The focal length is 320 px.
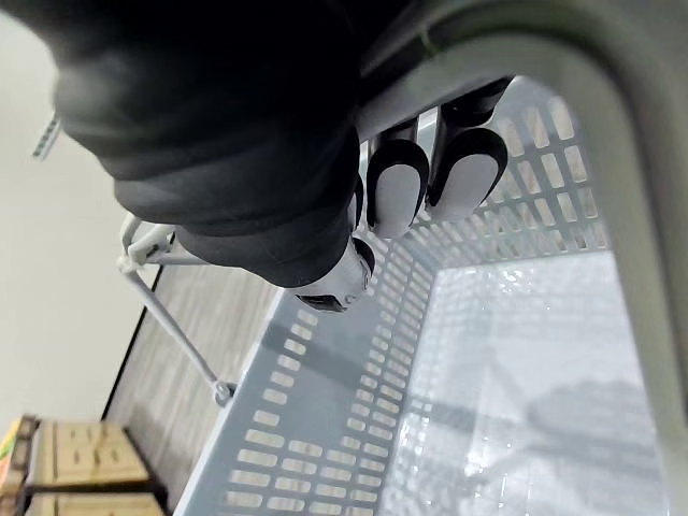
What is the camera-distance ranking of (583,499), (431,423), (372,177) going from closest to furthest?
1. (372,177)
2. (583,499)
3. (431,423)

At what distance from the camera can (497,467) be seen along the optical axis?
0.263 m

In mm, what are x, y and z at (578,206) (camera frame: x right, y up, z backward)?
(172, 45, -228)

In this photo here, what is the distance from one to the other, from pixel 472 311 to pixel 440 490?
0.162 m

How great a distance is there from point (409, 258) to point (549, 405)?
0.569 ft

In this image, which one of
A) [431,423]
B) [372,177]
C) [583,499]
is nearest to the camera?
[372,177]

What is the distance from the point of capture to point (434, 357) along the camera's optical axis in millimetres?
331

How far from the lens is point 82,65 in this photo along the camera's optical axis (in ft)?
0.132

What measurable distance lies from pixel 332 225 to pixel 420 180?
1.64 inches

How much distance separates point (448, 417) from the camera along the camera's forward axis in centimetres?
30.5

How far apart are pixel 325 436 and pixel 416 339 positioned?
136 mm

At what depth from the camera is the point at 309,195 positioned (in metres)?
0.061

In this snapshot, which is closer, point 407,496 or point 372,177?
point 372,177

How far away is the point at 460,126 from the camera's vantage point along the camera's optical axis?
4.01 inches

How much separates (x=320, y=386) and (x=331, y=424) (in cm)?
3.4

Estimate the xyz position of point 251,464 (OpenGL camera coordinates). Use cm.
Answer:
(-5.9, -13.6, -22.6)

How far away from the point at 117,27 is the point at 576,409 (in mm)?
321

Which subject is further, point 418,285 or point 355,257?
point 418,285

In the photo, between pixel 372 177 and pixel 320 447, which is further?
pixel 320 447

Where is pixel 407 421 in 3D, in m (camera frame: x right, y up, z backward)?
(0.073, -0.151, -0.323)

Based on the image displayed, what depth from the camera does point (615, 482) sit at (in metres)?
0.209

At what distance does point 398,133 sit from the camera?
9.4 cm

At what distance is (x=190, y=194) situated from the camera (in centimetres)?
5.6
